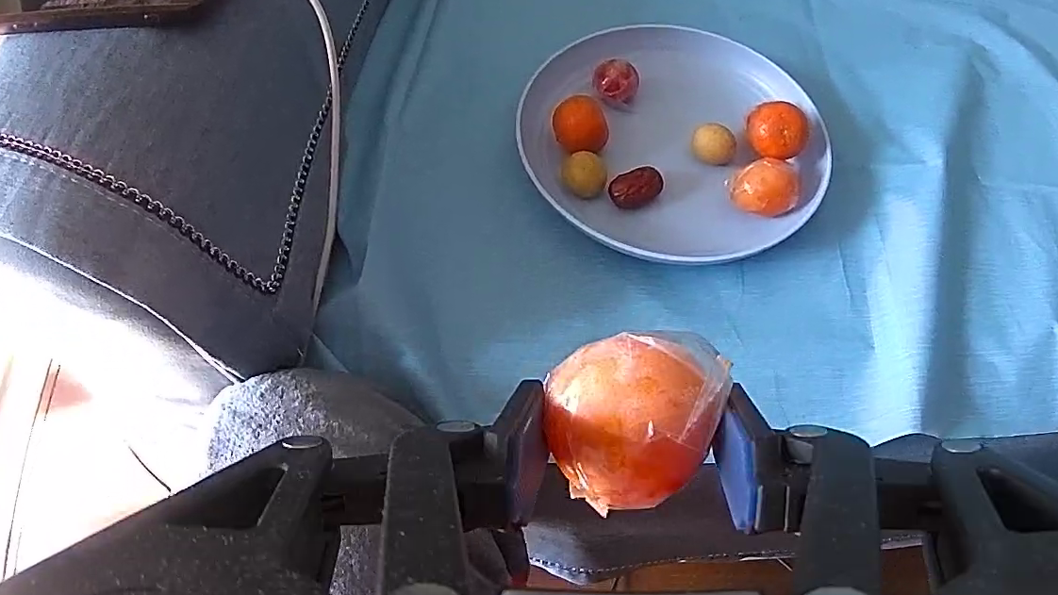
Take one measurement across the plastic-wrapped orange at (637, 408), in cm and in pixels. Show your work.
Physical size ≈ 3.4 cm
Edge pixels: (637, 333), (637, 509)
Size in pixels = 509 - 333 = 176 px
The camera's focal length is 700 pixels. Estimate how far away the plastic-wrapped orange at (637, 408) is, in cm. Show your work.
Distance = focal length × physical size / size in pixels = 700 × 3.4 / 176 = 13.5 cm
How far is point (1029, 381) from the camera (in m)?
0.367
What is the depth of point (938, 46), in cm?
53.4
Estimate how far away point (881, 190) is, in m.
0.437
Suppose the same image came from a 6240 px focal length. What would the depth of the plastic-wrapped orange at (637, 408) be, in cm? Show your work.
Distance = focal length × physical size / size in pixels = 6240 × 3.4 / 176 = 120.5 cm
